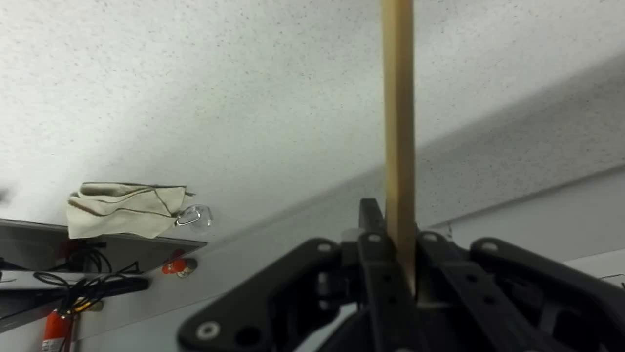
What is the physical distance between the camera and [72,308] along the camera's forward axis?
2.947 ft

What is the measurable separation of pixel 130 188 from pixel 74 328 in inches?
38.63

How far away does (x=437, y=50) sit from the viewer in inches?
13.01

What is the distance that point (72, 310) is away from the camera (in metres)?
0.976

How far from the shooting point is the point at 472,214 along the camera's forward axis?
0.466 m

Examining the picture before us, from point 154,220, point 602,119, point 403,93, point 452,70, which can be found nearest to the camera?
point 403,93

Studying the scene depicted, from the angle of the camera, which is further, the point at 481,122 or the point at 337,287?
the point at 481,122

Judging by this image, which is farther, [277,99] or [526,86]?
[526,86]

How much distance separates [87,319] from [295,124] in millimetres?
1133

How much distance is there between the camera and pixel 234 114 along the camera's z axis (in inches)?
14.75

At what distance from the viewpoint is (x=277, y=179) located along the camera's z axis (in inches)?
20.88

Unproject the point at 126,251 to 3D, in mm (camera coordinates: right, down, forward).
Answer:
(-388, 155, 742)

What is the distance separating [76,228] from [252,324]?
0.536m

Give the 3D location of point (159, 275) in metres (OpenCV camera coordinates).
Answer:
(-0.394, 0.254, 0.916)

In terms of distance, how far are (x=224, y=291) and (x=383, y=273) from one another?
2.306ft

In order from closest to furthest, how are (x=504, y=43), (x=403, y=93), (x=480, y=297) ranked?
(x=480, y=297) → (x=403, y=93) → (x=504, y=43)

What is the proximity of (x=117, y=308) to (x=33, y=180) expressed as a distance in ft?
2.395

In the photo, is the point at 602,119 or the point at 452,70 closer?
the point at 452,70

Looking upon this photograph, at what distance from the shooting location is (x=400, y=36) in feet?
0.356

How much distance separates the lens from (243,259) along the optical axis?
719 millimetres

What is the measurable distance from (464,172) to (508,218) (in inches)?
3.10

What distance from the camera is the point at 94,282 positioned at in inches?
35.23

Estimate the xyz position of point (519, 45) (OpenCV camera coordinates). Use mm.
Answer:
(193, -124, 338)
